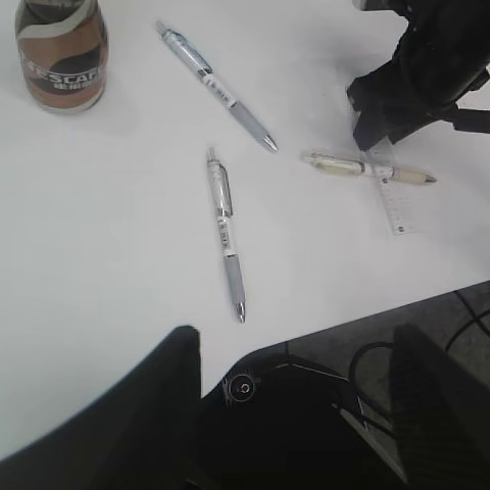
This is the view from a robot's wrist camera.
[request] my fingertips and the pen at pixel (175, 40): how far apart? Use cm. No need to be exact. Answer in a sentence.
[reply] Distance is 38 cm.
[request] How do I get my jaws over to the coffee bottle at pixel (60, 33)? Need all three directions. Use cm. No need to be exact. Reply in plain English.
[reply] Should be 14 cm to the left, 7 cm up and 22 cm forward.
